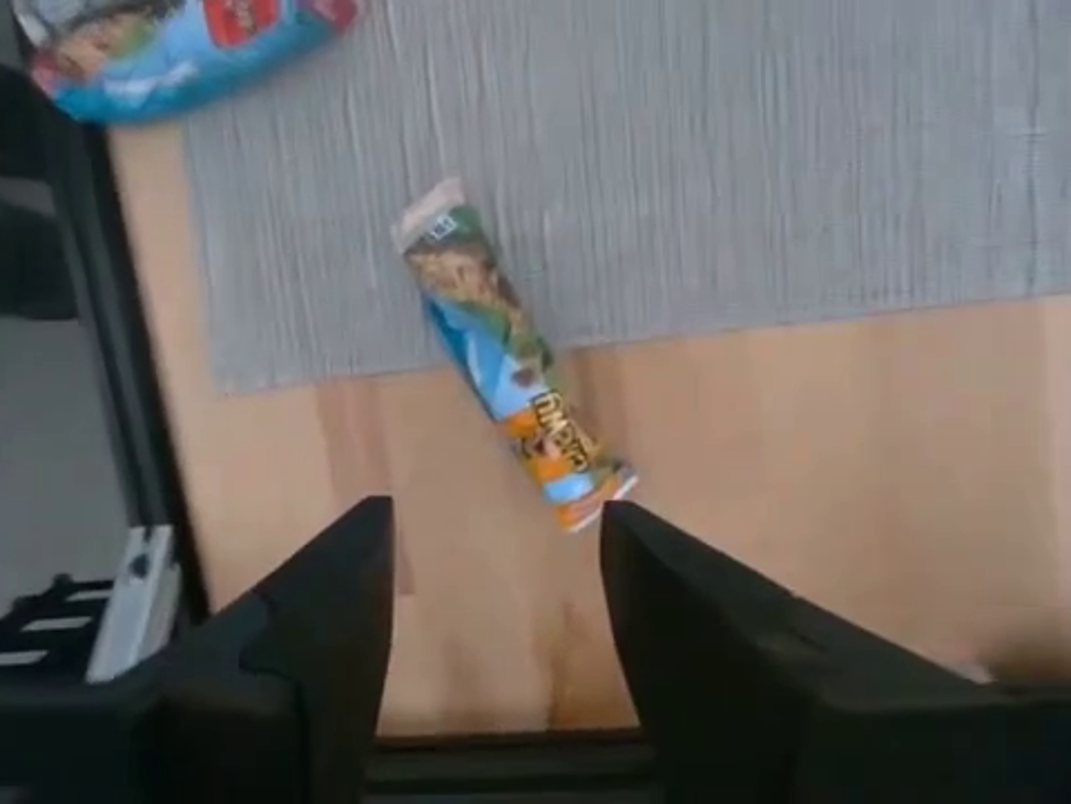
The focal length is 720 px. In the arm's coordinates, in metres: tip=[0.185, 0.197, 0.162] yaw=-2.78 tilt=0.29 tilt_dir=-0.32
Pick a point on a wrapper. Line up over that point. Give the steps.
Wrapper: at (496, 347)
Where the gripper would land: (560, 379)
Gap right in the picture ≈ -0.021 m
Gap up in the picture ≈ 0.011 m
Picture right, in the arm's axes = (cos(yaw), sin(yaw)) = (cos(-2.78), sin(-2.78)) = (-0.935, -0.354)
Picture up, in the arm's axes = (-sin(yaw), cos(yaw)) = (0.354, -0.935)
Move = gap right × picture right + gap up × picture up = -0.021 × (-0.935, -0.354) + 0.011 × (0.354, -0.935) = (0.024, -0.003) m
New position = tip + move = (0.185, 0.197) + (0.024, -0.003) = (0.209, 0.194) m
Length of the move = √(0.024² + (-0.003)²) = 0.024 m
Lined up before the move (within 0.02 m)? 0.024 ≥ 0.02, so no
